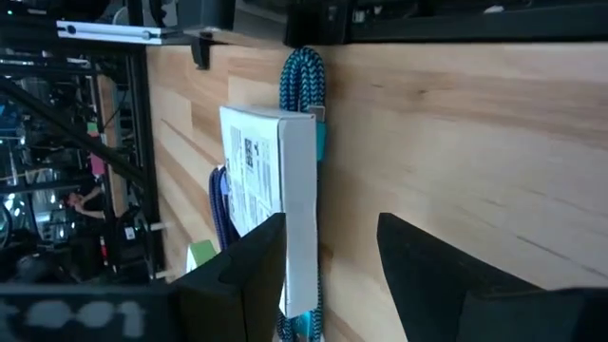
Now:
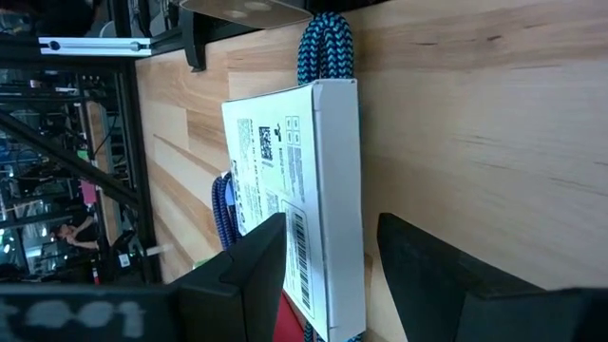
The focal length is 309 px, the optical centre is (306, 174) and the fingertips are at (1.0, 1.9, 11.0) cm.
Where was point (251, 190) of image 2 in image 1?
[238, 187]
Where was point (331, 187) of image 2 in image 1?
[290, 198]
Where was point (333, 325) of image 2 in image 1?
[290, 302]
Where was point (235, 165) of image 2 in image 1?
[228, 163]
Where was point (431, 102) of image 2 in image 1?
[379, 132]
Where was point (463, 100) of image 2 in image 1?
[400, 135]
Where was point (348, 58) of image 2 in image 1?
[319, 87]
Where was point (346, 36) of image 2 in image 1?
[318, 69]
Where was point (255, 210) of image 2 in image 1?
[241, 203]
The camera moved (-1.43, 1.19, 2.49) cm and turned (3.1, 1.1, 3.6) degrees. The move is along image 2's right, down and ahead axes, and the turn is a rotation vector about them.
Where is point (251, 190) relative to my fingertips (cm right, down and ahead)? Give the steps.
In image 1: (238, 187)
Lens distortion: small
Without the rotation = (238, 187) rotated by (-3.1, -1.1, -3.6) degrees = (233, 208)
Shift in x = 233 − 251 = -18 px
Pixels from centre = 233 − 306 = -73 px
Depth = (focal length × move right − pixels from centre × move ahead) / shift = (309 × (-1.43) − (-73) × 2.49) / (-18) = (-441.87 − (-181.77)) / (-18) = -260.1 / (-18) = 14.5 cm
Right of the camera = (x − centre x) × depth / focal length = (251 − 306) × 14.5 / 309 = -2.6 cm
Down from the camera = (y − centre y) × depth / focal length = (190 − 174) × 14.5 / 309 = 0.8 cm
From the fingertips = (right, down, depth) − fingertips = (-2.6, 0.8, 14.5) − (1.0, 1.9, 11.0) = (-3.6, -1.1, 3.5) cm
Between the fingers? no
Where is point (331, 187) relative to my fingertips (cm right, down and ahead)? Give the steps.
In image 1: (290, 198)
Lens distortion: small
Without the rotation = (290, 198) rotated by (-3.1, -1.1, -3.6) degrees = (286, 216)
Shift in x = 286 − 331 = -45 px
Pixels from centre = 286 − 306 = -20 px
Depth = (focal length × move right − pixels from centre × move ahead) / shift = (309 × (-1.43) − (-20) × 2.49) / (-45) = (-441.87 − (-49.8)) / (-45) = -392.07 / (-45) = 8.7 cm
Right of the camera = (x − centre x) × depth / focal length = (331 − 306) × 8.7 / 309 = 0.7 cm
Down from the camera = (y − centre y) × depth / focal length = (187 − 174) × 8.7 / 309 = 0.4 cm
From the fingertips = (right, down, depth) − fingertips = (0.7, 0.4, 8.7) − (1.0, 1.9, 11.0) = (-0.3, -1.5, -2.3) cm
Between the fingers? no
